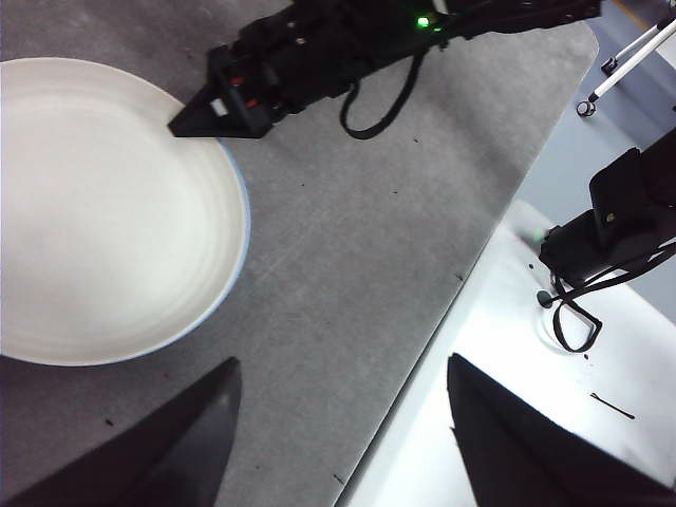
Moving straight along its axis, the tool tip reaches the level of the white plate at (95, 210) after 205 mm.
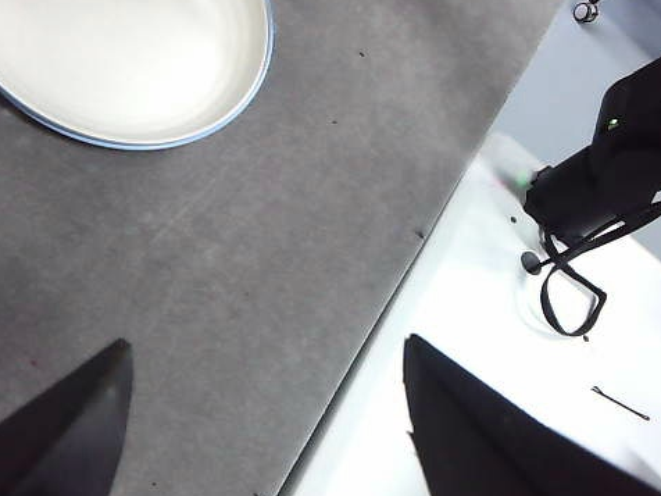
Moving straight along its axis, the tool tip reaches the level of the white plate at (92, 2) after 343 mm.
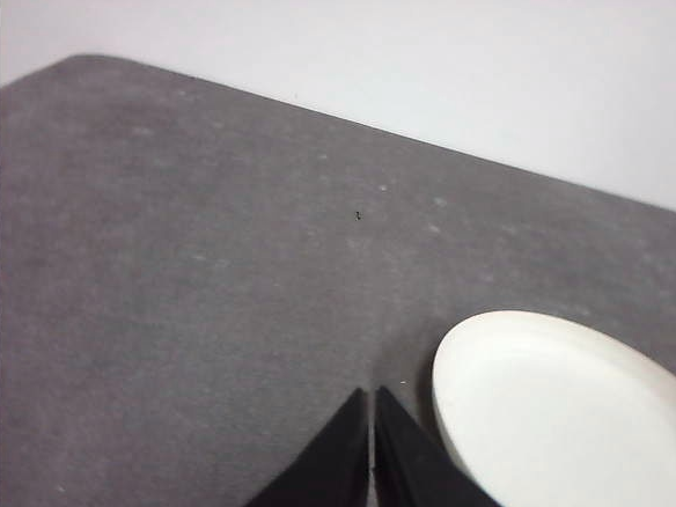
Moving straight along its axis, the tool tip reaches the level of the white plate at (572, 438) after 156 mm.
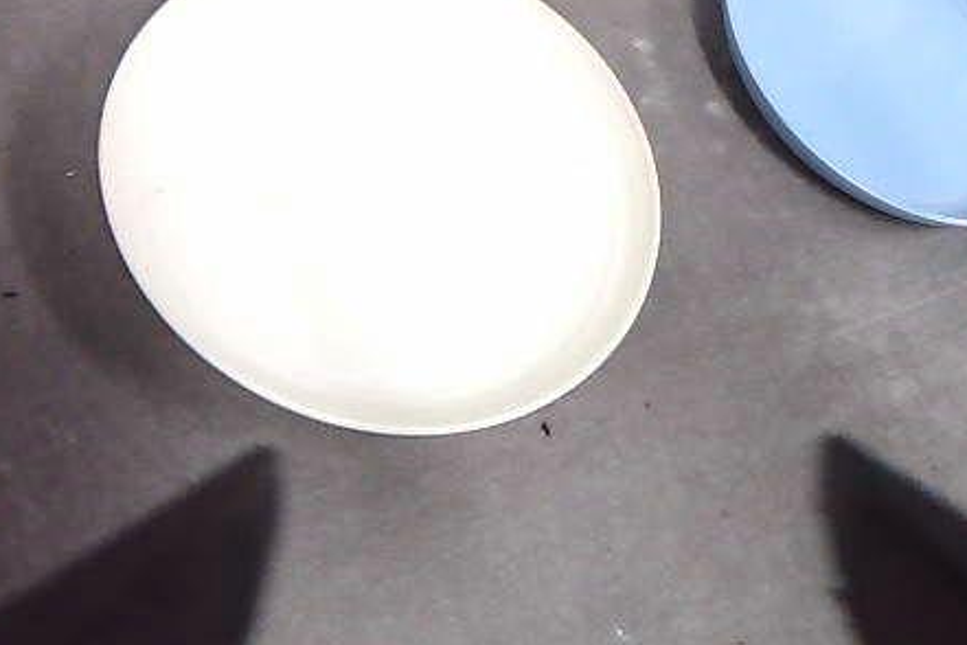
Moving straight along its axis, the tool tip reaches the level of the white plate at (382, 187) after 257 mm.
